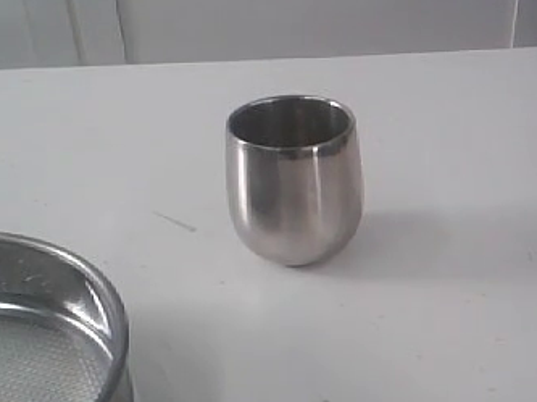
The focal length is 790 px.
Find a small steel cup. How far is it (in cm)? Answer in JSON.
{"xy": [268, 196], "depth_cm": 40.3}
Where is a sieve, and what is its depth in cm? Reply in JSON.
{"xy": [13, 320], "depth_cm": 40.1}
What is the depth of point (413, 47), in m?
1.09
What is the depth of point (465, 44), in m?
1.09
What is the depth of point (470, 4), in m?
1.06
